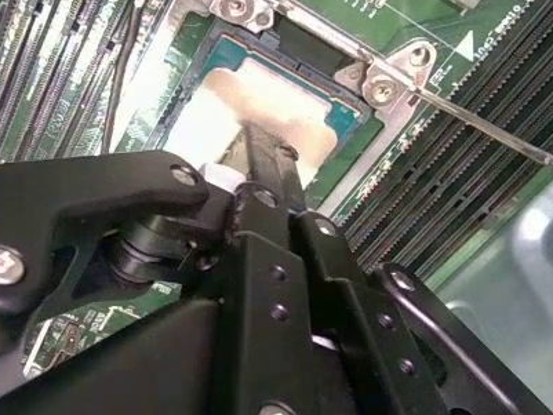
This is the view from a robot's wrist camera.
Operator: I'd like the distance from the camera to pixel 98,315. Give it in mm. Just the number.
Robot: 204
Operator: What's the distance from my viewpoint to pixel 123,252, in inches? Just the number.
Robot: 4.1
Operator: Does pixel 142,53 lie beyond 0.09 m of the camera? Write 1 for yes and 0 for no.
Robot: 1
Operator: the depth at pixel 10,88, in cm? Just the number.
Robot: 15.0
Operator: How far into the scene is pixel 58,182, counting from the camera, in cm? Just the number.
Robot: 8.6
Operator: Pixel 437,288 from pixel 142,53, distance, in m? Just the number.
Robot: 0.131
